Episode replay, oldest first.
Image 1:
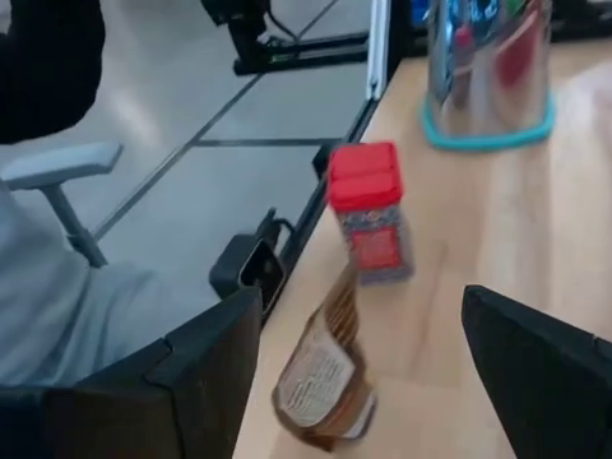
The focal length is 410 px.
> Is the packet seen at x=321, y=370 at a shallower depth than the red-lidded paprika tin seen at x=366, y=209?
Yes
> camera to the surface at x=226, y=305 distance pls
Roughly 0.093 meters
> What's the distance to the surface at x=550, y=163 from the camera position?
Roughly 0.341 meters
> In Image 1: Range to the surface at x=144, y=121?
Roughly 2.913 meters
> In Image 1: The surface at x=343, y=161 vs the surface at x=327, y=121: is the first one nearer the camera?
Yes
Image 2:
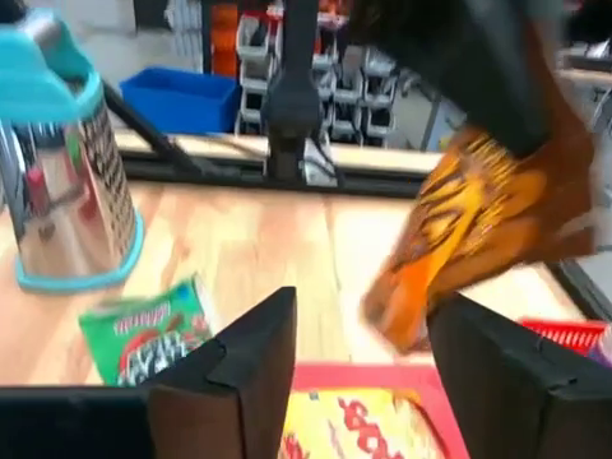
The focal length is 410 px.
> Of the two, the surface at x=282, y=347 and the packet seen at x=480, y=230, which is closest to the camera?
The surface at x=282, y=347
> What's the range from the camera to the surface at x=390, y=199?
Roughly 0.657 meters
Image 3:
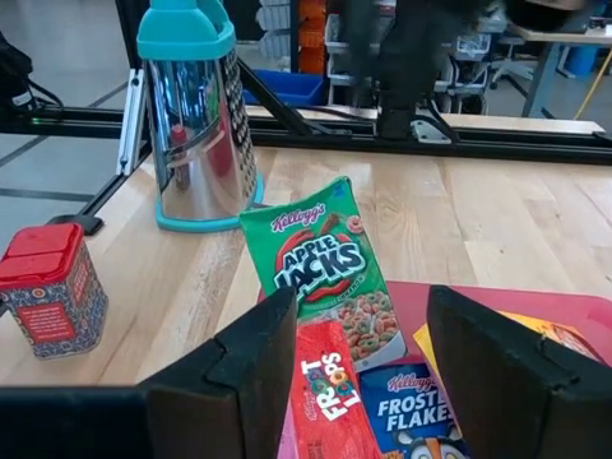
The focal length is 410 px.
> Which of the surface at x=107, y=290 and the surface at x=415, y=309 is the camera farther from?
The surface at x=107, y=290
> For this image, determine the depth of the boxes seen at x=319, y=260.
Roughly 0.254 meters
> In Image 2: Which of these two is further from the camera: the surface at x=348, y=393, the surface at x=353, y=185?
The surface at x=353, y=185
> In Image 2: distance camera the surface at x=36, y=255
Roughly 0.418 meters
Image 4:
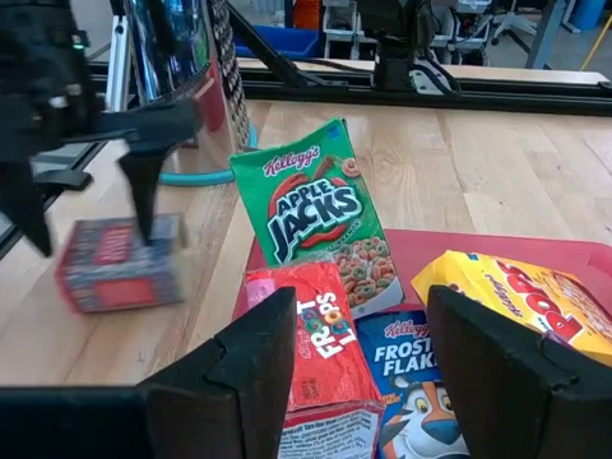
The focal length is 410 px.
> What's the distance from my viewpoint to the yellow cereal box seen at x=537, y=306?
Roughly 0.226 meters
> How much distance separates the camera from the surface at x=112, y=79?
Roughly 0.538 meters
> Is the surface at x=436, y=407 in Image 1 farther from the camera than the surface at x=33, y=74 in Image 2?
No
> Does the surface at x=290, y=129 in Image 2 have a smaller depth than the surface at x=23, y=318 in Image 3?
No
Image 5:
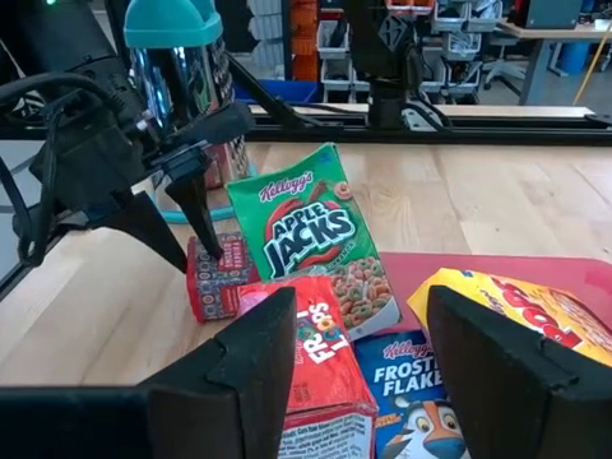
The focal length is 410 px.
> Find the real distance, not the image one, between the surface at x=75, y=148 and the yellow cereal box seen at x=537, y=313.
Roughly 0.274 meters
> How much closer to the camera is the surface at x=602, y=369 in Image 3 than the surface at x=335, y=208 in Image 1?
0.194 meters
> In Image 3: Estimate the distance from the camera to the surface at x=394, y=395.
Roughly 0.251 meters
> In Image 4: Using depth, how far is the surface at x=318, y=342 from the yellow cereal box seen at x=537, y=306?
Roughly 0.144 meters
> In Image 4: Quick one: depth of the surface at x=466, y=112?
Roughly 0.581 meters
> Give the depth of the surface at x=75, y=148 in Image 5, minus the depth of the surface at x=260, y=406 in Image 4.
0.156 meters
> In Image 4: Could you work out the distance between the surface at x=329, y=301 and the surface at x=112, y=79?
Roughly 0.502 meters
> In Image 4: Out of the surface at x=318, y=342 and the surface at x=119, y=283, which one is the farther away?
The surface at x=119, y=283
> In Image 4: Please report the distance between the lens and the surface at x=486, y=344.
Roughly 0.074 meters
